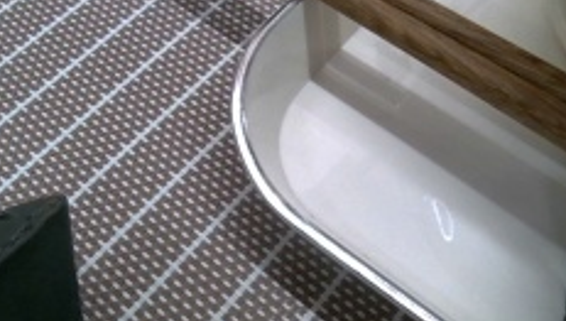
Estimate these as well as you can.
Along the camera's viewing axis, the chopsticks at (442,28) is 9.9 cm out.
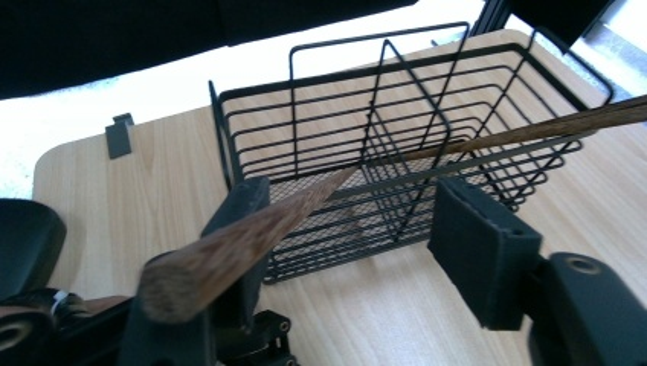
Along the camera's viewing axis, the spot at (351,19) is 124.1 cm out.
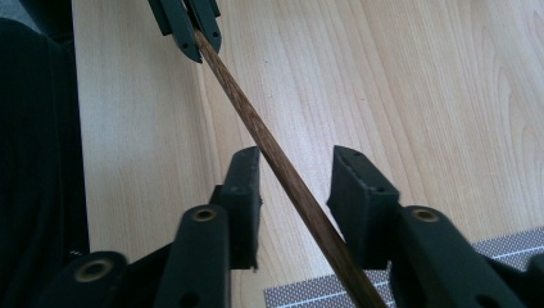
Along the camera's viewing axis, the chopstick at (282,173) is 8.7 cm out.
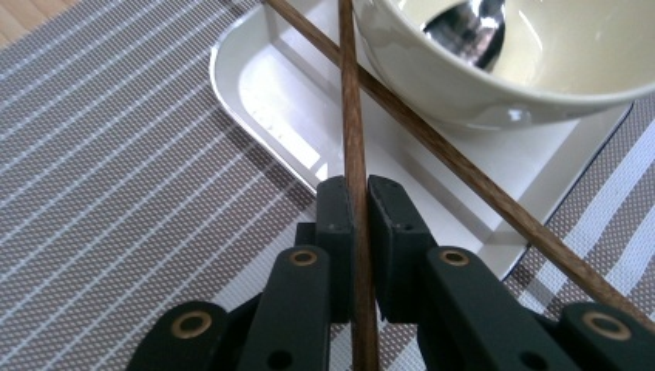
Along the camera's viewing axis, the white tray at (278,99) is 15.5 cm out.
